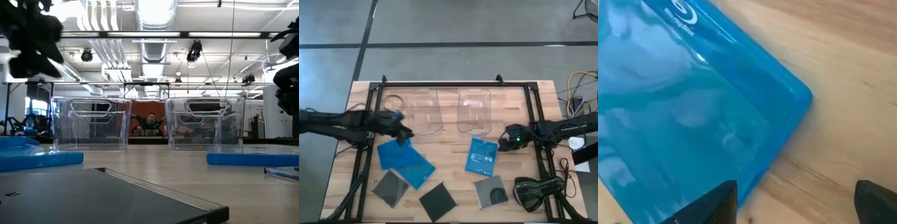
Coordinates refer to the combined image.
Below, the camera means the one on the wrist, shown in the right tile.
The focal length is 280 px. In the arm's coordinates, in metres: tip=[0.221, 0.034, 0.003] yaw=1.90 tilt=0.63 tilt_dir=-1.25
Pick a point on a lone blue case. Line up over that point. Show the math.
Lone blue case: pixel (692, 123)
Going straight down, the gripper lands at: (822, 183)
Error right in the image ≈ -0.063 m
Error up in the image ≈ 0.020 m
Image right, in the arm's axes = (cos(yaw), sin(yaw)) = (cos(1.90), sin(1.90)) = (-0.323, 0.946)
Image up, in the arm's axes = (-sin(yaw), cos(yaw)) = (-0.946, -0.323)
Move = error right * image right + error up * image up = -0.063 * (-0.323, 0.946) + 0.020 * (-0.946, -0.323) = (0.001, -0.066) m
Goal = tip + move = (0.221, 0.034) + (0.001, -0.066) = (0.222, -0.032) m
Length of the move = sqrt(0.001^2 + (-0.066)^2) = 0.066 m
Already lined up (within 0.02 m)? 0.066 >= 0.02, so no
